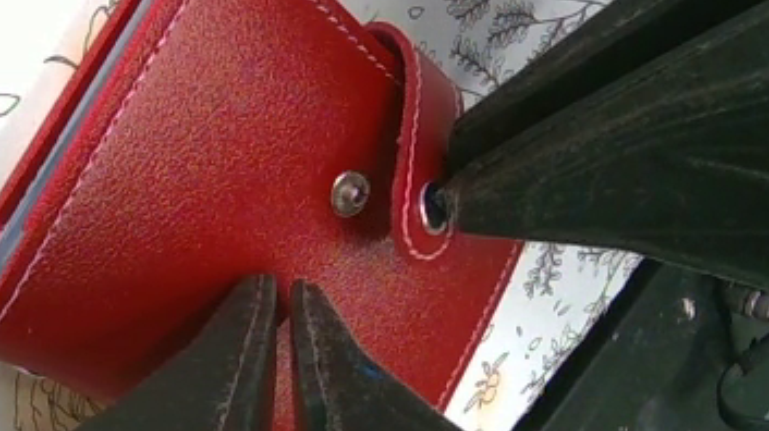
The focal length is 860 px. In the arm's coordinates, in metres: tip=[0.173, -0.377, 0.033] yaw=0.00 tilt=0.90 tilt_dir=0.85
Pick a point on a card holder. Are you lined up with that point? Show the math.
Card holder: at (236, 133)
Going straight down, the gripper lands at: (279, 297)
Error right in the picture ~ -0.009 m
Error up in the picture ~ 0.030 m
Picture right, in the arm's axes = (cos(yaw), sin(yaw)) = (cos(0.00), sin(0.00)) = (1.000, 0.000)
Picture up, in the arm's axes = (-sin(yaw), cos(yaw)) = (0.000, 1.000)
Move = error right * picture right + error up * picture up = -0.009 * (1.000, 0.000) + 0.030 * (0.000, 1.000) = (-0.009, 0.030) m
Goal = tip + move = (0.173, -0.377) + (-0.009, 0.030) = (0.164, -0.347) m
Distance to move = sqrt((-0.009)**2 + 0.030**2) = 0.031 m
Lined up (within 0.02 m)? 0.031 >= 0.02, so no
